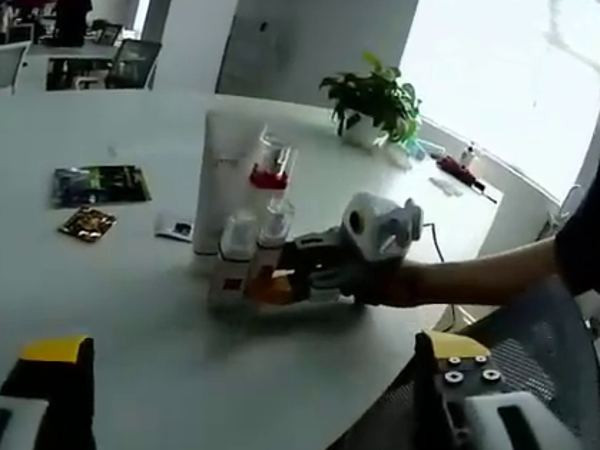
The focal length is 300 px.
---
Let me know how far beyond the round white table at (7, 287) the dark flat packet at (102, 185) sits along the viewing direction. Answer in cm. approximately 19.7 cm
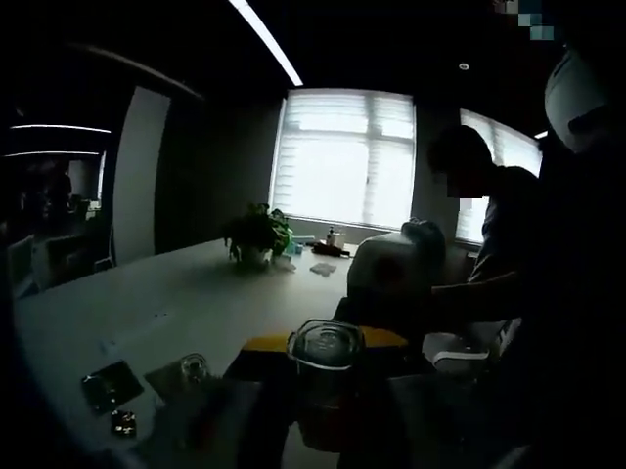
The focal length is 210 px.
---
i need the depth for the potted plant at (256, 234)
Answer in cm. approximately 100.0 cm
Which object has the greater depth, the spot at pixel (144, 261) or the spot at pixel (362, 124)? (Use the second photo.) the spot at pixel (362, 124)
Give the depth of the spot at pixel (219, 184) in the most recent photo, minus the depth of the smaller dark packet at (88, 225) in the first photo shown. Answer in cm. 237.3 cm
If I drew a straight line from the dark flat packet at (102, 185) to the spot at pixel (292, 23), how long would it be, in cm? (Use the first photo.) approximately 321.4 cm
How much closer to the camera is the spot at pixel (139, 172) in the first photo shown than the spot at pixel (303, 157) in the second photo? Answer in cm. 201.6 cm
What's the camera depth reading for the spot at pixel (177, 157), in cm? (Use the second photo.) approximately 243.9 cm
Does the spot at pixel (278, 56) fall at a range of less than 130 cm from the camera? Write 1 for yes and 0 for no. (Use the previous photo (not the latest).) 0
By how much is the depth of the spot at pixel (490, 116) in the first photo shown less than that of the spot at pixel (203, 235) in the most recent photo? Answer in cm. 90.6 cm
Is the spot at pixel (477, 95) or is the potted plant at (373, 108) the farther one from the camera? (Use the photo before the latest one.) the spot at pixel (477, 95)
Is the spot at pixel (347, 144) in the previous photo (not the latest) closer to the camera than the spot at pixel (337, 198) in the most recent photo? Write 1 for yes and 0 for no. 1
